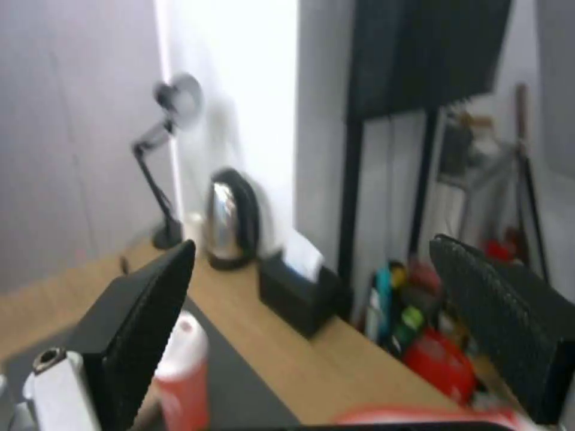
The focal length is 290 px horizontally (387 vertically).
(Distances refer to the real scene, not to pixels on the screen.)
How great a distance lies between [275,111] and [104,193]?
968 mm

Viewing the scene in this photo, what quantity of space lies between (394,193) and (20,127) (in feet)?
4.863

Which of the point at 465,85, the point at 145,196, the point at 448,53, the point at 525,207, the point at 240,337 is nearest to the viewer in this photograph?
the point at 240,337

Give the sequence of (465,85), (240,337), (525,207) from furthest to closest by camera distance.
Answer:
(525,207) → (465,85) → (240,337)

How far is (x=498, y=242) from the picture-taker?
7.203ft

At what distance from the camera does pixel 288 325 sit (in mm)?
759

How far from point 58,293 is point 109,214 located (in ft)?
1.887

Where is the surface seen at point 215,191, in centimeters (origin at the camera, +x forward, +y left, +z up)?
(88.7, 22.4, 5.6)

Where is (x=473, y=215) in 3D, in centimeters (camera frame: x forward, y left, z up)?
(164.3, -105.3, 0.2)

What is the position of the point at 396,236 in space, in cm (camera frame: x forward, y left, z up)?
(124.6, -46.5, -6.7)

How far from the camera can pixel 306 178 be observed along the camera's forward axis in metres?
0.828

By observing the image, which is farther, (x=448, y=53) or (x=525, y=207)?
(x=525, y=207)

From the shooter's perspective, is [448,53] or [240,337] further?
[448,53]

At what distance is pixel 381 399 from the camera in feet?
1.980

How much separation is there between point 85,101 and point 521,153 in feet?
8.523

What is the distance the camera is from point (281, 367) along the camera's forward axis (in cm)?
65.6

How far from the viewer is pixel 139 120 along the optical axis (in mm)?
1301

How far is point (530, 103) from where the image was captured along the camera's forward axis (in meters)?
2.008

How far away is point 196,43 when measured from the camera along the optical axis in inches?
41.52

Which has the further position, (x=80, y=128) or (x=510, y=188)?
(x=510, y=188)

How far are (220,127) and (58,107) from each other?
2.295 feet

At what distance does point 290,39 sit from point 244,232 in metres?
0.446

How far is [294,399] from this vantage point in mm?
596
